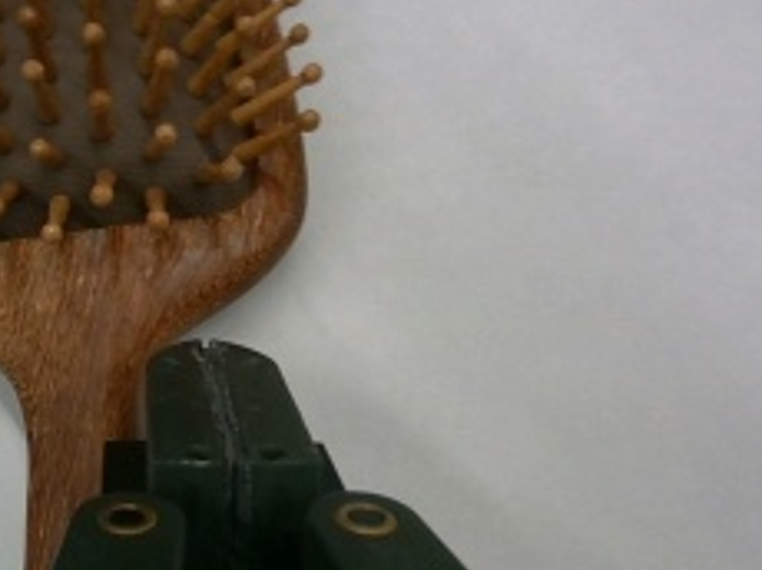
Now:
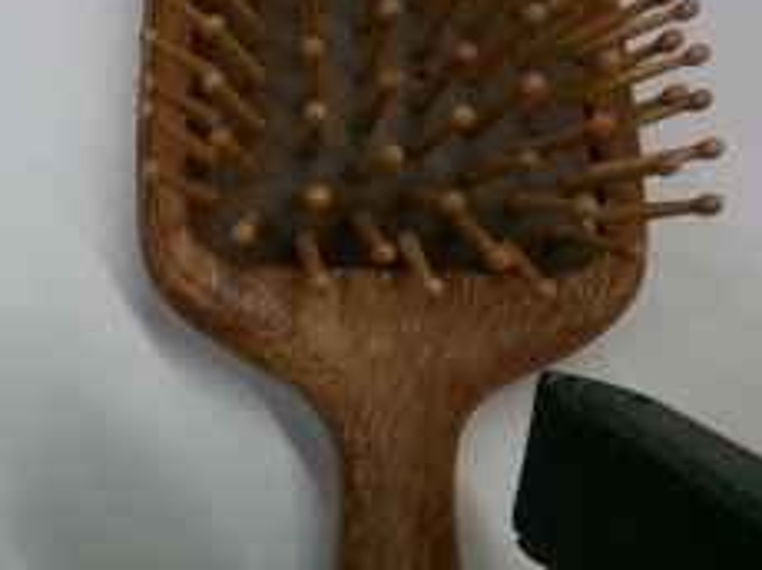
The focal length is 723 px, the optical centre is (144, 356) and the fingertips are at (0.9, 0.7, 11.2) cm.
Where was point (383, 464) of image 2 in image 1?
[54, 413]
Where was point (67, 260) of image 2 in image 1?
out of view
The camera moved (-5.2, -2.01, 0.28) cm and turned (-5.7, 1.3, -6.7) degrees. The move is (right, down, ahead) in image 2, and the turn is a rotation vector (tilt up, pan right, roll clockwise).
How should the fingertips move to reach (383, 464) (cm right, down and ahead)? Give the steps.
In image 1: (54, 413)
Lens distortion: small
With the camera's turn undone = (54, 413) rotated by (5.7, -1.3, 6.7) degrees = (36, 329)
Shift in x = 36 − 383 = -347 px
Pixels from centre = 36 − 144 = -108 px
Depth = (focal length × move right − pixels from centre × move ahead) / shift = (723 × (-5.2) − (-108) × 0.28) / (-347) = (-3759.6 − (-30.24)) / (-347) = -3729.36 / (-347) = 10.7 cm
Right of the camera = (x − centre x) × depth / focal length = (383 − 144) × 10.7 / 723 = 3.5 cm
Down from the camera = (y − centre y) × depth / focal length = (464 − 356) × 10.7 / 723 = 1.6 cm
Offset = (right, down, depth) − fingertips = (3.5, 1.6, 10.7) − (0.9, 0.7, 11.2) = (2.6, 0.9, -0.5) cm
Between the fingers? maybe
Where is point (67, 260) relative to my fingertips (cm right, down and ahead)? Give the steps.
In image 1: out of view, so can't triangulate
Depth by eye ≈ 13.0 cm
Right of the camera = (x − centre x) × depth / focal length = (67 − 144) × 13.0 / 723 = -1.4 cm
Down from the camera = (y − centre y) × depth / focal length = (260 − 356) × 13.0 / 723 = -1.7 cm
Offset = (right, down, depth) − fingertips = (-1.4, -1.7, 13.0) − (0.9, 0.7, 11.2) = (-2.3, -2.4, 1.8) cm
Between the fingers? no
